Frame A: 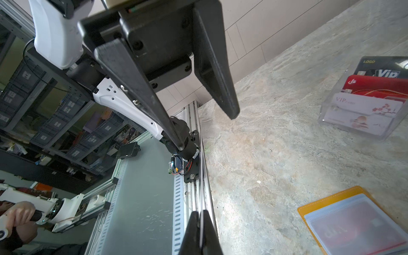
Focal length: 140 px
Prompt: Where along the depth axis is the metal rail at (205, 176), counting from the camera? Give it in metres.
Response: Around 0.438 m.

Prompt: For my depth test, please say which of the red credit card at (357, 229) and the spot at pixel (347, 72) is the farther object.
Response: The spot at pixel (347, 72).

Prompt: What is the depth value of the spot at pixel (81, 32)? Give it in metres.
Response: Around 0.092 m.

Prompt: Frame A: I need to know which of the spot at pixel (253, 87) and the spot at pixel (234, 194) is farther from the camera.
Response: The spot at pixel (253, 87).

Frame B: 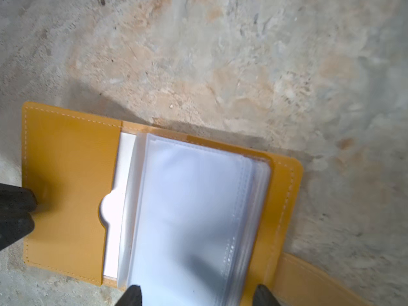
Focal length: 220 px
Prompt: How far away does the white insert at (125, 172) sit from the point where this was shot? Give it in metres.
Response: Around 0.124 m.

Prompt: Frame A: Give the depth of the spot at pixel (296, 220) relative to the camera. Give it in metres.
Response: Around 0.268 m.

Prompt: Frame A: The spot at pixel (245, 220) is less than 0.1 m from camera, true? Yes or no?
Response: No.

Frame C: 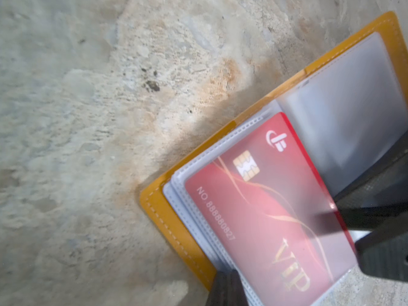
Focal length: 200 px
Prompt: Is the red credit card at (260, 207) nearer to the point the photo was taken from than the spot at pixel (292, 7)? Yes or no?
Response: Yes.

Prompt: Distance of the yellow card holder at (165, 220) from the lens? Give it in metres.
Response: Around 0.088 m.

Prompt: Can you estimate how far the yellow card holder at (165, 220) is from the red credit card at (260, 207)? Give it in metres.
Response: Around 0.041 m.

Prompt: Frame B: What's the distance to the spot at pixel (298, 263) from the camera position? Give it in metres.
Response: Around 0.098 m.

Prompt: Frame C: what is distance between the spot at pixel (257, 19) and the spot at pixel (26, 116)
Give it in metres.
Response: Around 0.128 m.

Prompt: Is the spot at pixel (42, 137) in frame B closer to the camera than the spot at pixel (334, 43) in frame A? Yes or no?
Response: Yes.

